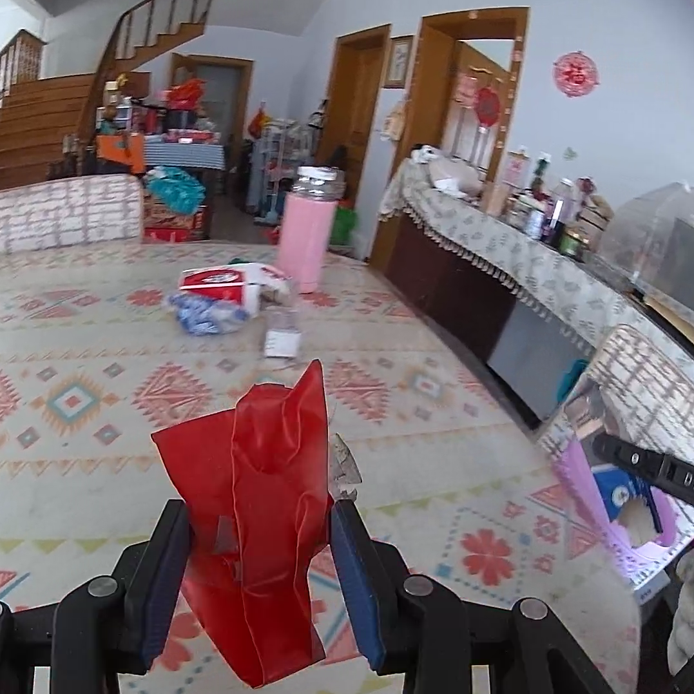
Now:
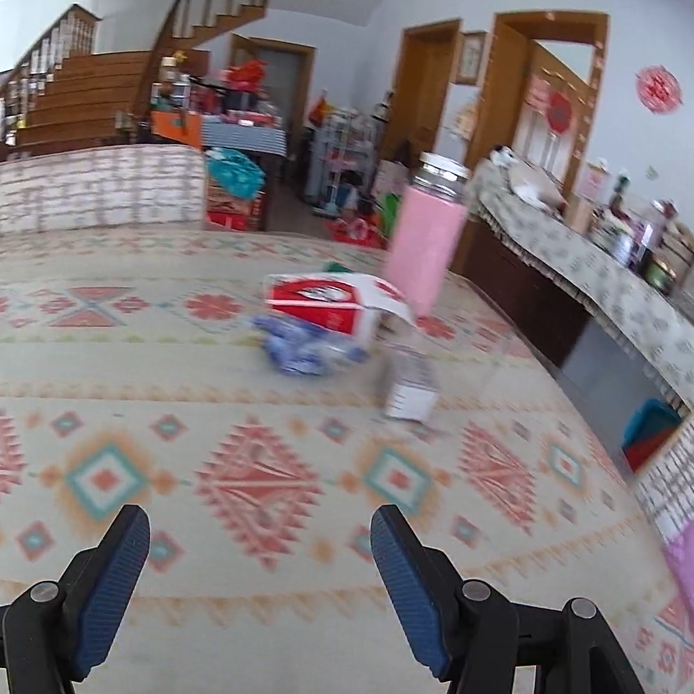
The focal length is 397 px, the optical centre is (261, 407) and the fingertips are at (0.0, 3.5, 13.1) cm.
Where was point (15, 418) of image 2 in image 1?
[10, 375]
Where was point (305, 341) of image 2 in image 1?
[204, 309]
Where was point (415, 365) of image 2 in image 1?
[286, 318]
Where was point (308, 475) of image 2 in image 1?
[205, 390]
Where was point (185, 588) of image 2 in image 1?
[122, 452]
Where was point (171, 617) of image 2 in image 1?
[114, 468]
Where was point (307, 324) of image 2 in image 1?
[207, 299]
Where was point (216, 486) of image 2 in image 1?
[144, 399]
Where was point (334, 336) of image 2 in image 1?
[224, 304]
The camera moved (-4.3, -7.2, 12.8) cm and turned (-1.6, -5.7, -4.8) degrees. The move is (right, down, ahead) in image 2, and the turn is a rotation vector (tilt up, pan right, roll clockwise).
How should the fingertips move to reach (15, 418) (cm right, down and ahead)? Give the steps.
Match in image 1: (10, 375)
Lens distortion: too large to triangulate
Depth by eye ≈ 24.5 cm
Right of the camera ≈ -17.6 cm
Down from the camera ≈ 0.8 cm
Offset = (right, down, depth) − fingertips = (-17.6, 0.8, 24.5) − (0.0, 3.5, 13.1) = (-17.6, -2.7, 11.4) cm
Would the fingertips close on that exact spot? no
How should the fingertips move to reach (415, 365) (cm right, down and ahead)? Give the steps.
Match in image 1: (286, 318)
Lens distortion: too large to triangulate
Depth by eye ≈ 29.1 cm
Right of the camera ≈ 12.0 cm
Down from the camera ≈ -3.3 cm
Offset = (right, down, depth) − fingertips = (12.0, -3.3, 29.1) − (0.0, 3.5, 13.1) = (12.0, -6.8, 16.0) cm
Would the fingertips close on that exact spot? no
